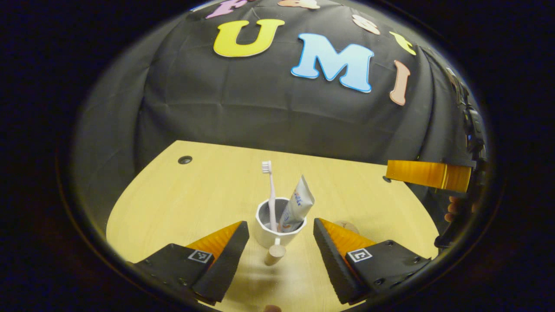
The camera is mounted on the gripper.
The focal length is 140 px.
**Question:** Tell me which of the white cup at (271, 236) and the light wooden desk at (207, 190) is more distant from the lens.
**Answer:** The farther one is the light wooden desk.

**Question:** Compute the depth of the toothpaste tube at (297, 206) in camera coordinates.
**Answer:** That's 17.0 centimeters.

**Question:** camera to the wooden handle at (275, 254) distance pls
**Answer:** It's 14.2 centimeters away.

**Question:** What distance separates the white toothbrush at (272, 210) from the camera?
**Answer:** Roughly 21.4 centimeters.

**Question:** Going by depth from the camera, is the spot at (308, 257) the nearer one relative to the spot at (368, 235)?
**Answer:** Yes.

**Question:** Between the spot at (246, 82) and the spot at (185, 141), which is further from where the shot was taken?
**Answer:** The more distant is the spot at (185, 141).

